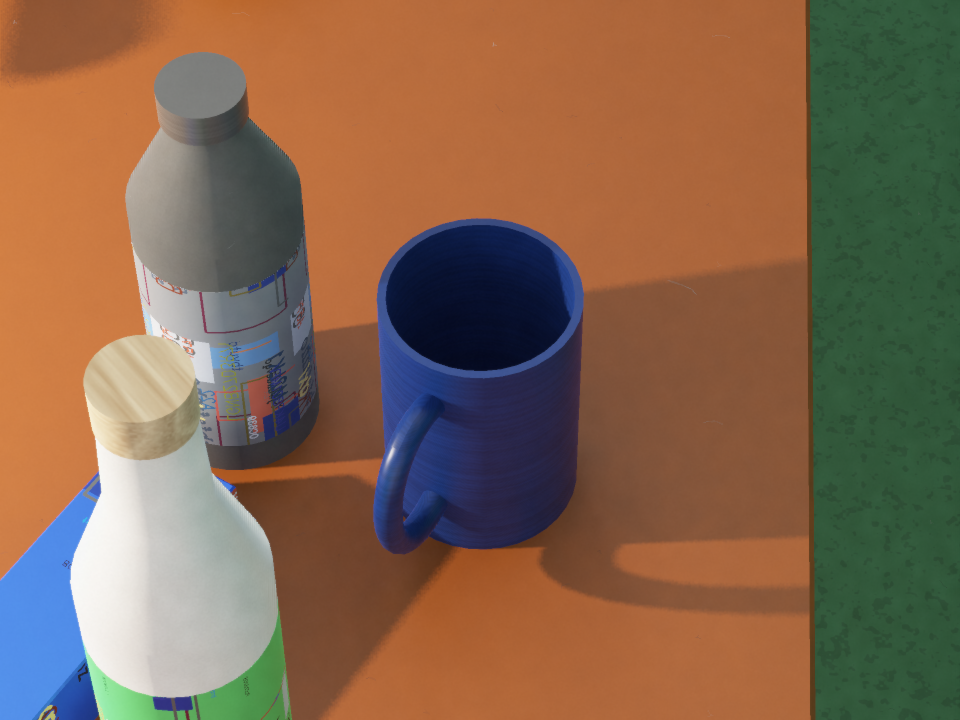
what is distance of the bottle seen at [226, 262] to the camera
Measure in centimeters. 89.7 centimeters
What's the spatial distance between the surface at [542, 420] and the bottle seen at [226, 262] (centimeters)? 12.1 centimeters
Is the distance from the camera to the surface at [312, 261] smaller than the distance from the camera to the mug seen at [477, 421]? (Y/N) N
Depth of the surface at [271, 328] from the viewer (centimeters)? 93.3 centimeters
